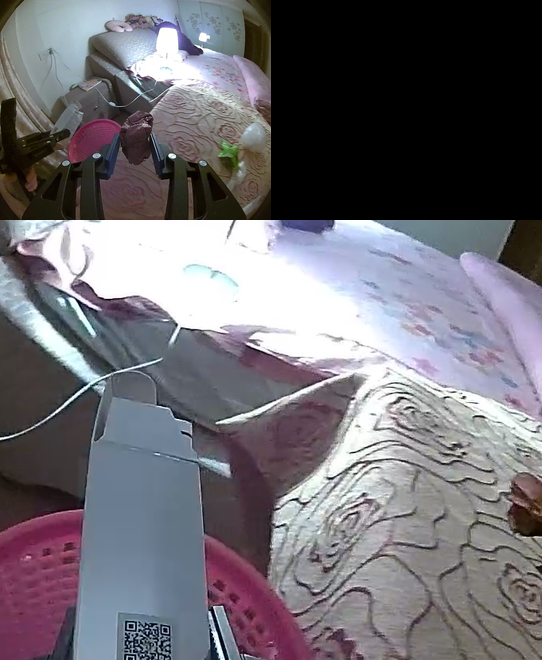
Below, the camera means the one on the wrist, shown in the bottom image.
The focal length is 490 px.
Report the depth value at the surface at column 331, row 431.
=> 44.4cm
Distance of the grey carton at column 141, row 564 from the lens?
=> 10.4cm
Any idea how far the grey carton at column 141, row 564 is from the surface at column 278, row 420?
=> 36.9cm
